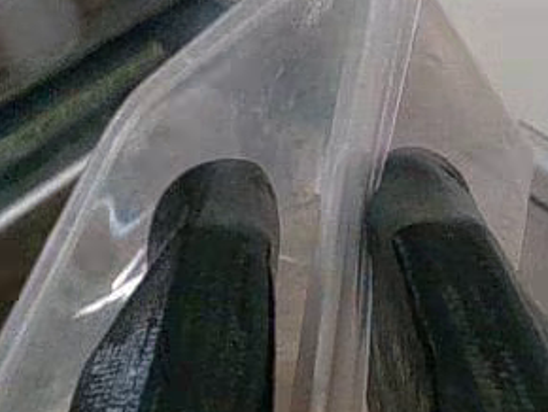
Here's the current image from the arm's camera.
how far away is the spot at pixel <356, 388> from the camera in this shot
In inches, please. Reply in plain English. In camera coordinates, the spot at pixel <356, 388> has a depth of 3.3 in.
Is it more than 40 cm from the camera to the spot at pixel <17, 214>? Yep
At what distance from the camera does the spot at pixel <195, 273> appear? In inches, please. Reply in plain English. The spot at pixel <195, 273> is at a depth of 2.8 in.
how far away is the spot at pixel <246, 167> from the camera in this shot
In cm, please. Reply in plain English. The z-distance from the camera to the spot at pixel <246, 167> is 9.1 cm.
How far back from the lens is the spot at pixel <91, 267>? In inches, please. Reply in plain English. The depth of the spot at pixel <91, 267> is 6.9 in.
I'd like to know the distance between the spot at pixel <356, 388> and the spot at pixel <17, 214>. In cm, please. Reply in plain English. The spot at pixel <17, 214> lies at a distance from the spot at pixel <356, 388> of about 61.5 cm.
